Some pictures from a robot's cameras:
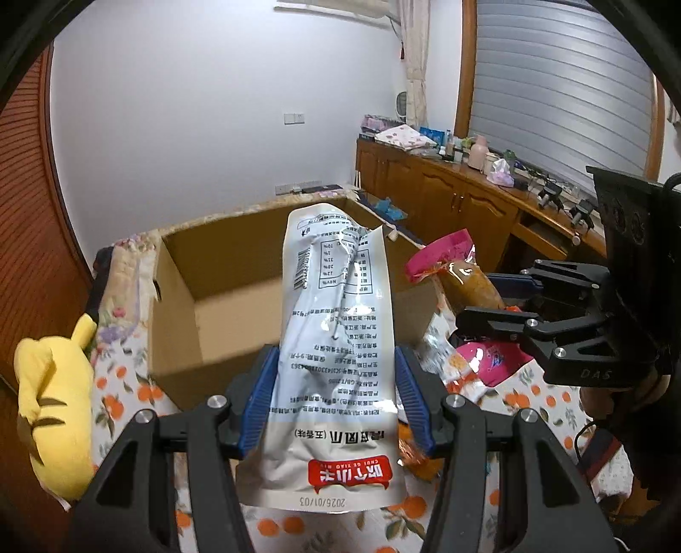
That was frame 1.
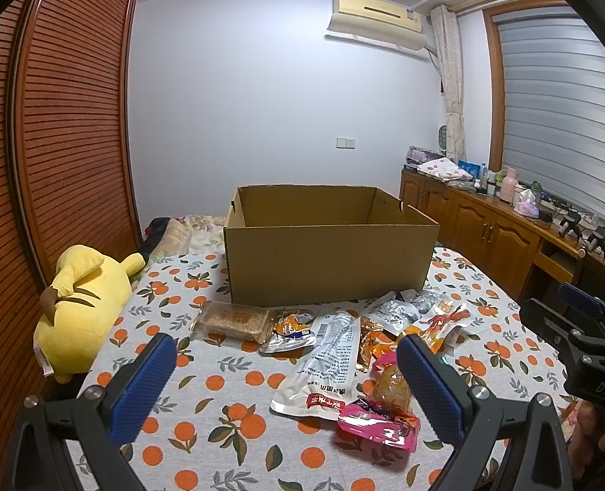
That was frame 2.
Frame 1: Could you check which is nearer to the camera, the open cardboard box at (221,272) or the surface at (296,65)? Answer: The open cardboard box at (221,272).
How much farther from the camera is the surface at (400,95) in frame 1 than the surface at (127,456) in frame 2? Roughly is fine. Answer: 1.8m.
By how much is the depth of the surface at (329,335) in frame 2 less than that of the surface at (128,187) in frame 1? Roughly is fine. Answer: 1.1m.
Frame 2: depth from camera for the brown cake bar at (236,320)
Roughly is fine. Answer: About 0.3m.
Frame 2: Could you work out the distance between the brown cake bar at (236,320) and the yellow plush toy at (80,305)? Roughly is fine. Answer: About 0.4m.
